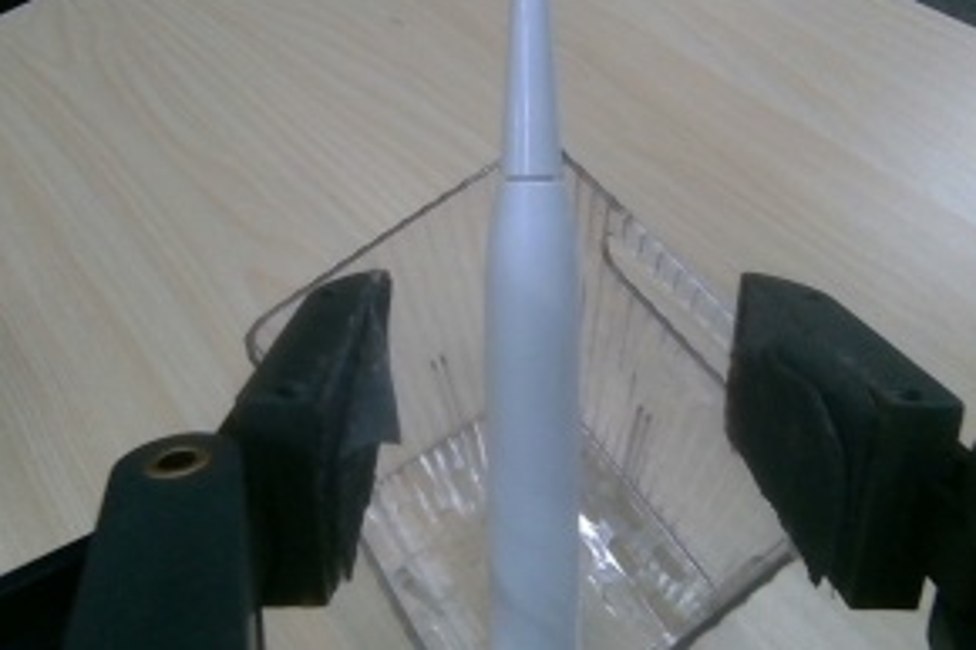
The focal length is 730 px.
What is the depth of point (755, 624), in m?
0.225
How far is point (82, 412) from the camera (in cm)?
28.3
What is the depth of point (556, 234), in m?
0.174
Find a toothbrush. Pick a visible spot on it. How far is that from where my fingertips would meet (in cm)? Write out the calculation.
Where the fingertips would meet: pixel (551, 318), depth ≈ 11.2 cm
Toothbrush: pixel (533, 267), depth ≈ 17.2 cm
Ahead = object depth − fingertip depth = 17.2 − 11.2 = 6.0 cm
Right of the fingertips ≈ 0.1 cm
Down from the fingertips ≈ -0.8 cm
Total distance = √(ahead² + right² + down²) = √(6.0² + 0.1² + (-0.8)²) = 6.1 cm
